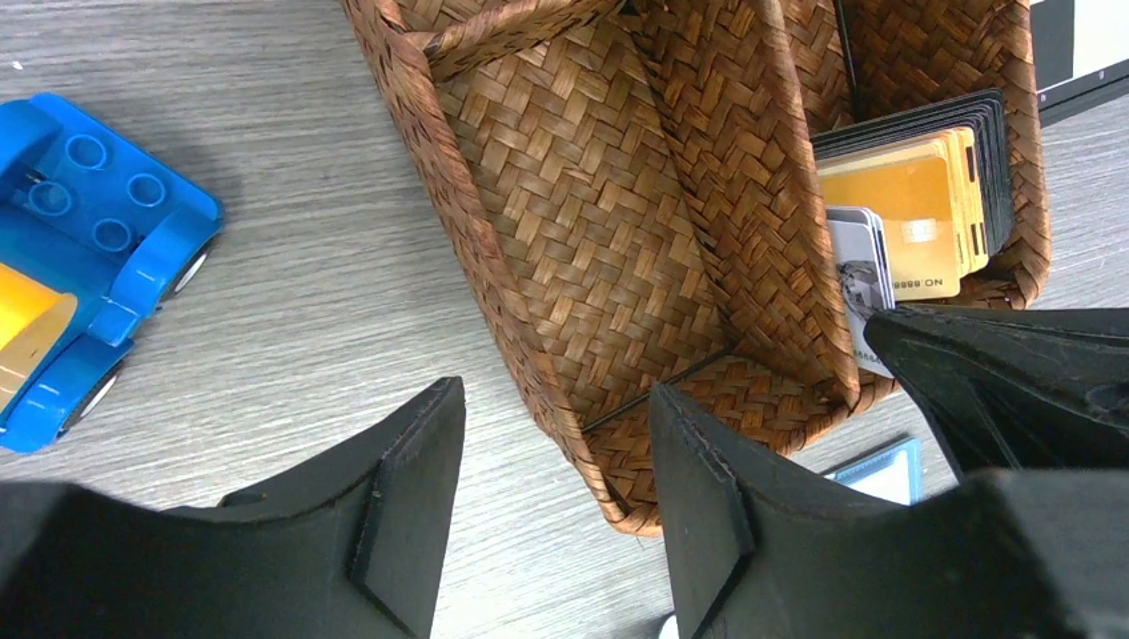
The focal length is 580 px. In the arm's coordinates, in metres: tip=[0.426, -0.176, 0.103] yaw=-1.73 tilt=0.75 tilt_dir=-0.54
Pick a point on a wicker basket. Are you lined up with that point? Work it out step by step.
Wicker basket: at (605, 129)
Going straight down, the gripper lands at: (545, 385)
Gap right in the picture ≈ 0.047 m
Gap up in the picture ≈ 0.076 m
Picture right, in the arm's axes = (cos(yaw), sin(yaw)) = (cos(-1.73), sin(-1.73)) = (-0.159, -0.987)
Picture up, in the arm's axes = (-sin(yaw), cos(yaw)) = (0.987, -0.159)
Move = gap right × picture right + gap up × picture up = 0.047 × (-0.159, -0.987) + 0.076 × (0.987, -0.159) = (0.068, -0.058) m
Goal = tip + move = (0.426, -0.176) + (0.068, -0.058) = (0.494, -0.234) m
Distance to move = √(0.068² + (-0.058)²) = 0.089 m
Lined up (within 0.02 m)? 0.089 ≥ 0.02, so no
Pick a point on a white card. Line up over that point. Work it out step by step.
White card: at (852, 236)
Going straight down, the gripper lands at: (545, 385)
Gap right in the picture ≈ 0.094 m
Gap up in the picture ≈ 0.039 m
Picture right, in the arm's axes = (cos(yaw), sin(yaw)) = (cos(-1.73), sin(-1.73)) = (-0.159, -0.987)
Picture up, in the arm's axes = (-sin(yaw), cos(yaw)) = (0.987, -0.159)
Move = gap right × picture right + gap up × picture up = 0.094 × (-0.159, -0.987) + 0.039 × (0.987, -0.159) = (0.024, -0.099) m
Goal = tip + move = (0.426, -0.176) + (0.024, -0.099) = (0.450, -0.275) m
Distance to move = √(0.024² + (-0.099)²) = 0.102 m
Lined up to begin with (within 0.02 m)? 0.102 ≥ 0.02, so no
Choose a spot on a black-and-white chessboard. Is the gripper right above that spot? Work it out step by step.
Black-and-white chessboard: at (1080, 33)
Going straight down, the gripper lands at: (545, 385)
Gap right in the picture ≈ 0.250 m
Gap up in the picture ≈ 0.122 m
Picture right, in the arm's axes = (cos(yaw), sin(yaw)) = (cos(-1.73), sin(-1.73)) = (-0.159, -0.987)
Picture up, in the arm's axes = (-sin(yaw), cos(yaw)) = (0.987, -0.159)
Move = gap right × picture right + gap up × picture up = 0.250 × (-0.159, -0.987) + 0.122 × (0.987, -0.159) = (0.081, -0.266) m
Goal = tip + move = (0.426, -0.176) + (0.081, -0.266) = (0.507, -0.442) m
Distance to move = √(0.081² + (-0.266)²) = 0.278 m
Lined up (within 0.02 m)? 0.278 ≥ 0.02, so no
